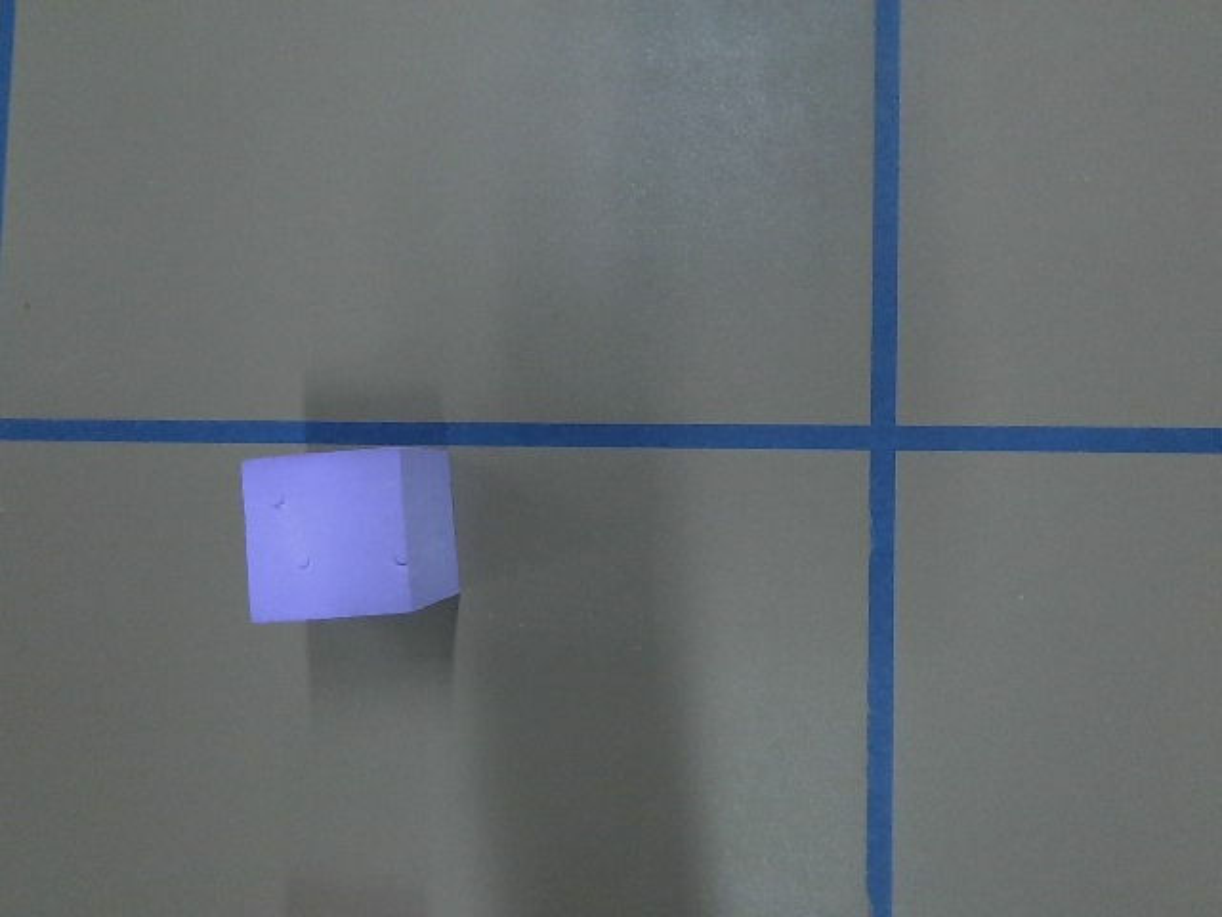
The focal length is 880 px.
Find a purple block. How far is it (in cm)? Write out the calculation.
Location: (350, 530)
Endpoints: (247, 541), (453, 526)
Span in pixels = sqrt((453 - 247)^2 + (541 - 526)^2) = 207 px
Physical span: about 8.0 cm
Depth = focal length * physical span / span in pixels = 880 * 8.0 / 207 = 34.0 cm
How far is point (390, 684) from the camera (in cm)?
37.7
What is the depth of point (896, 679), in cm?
35.5
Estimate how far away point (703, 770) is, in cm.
36.2
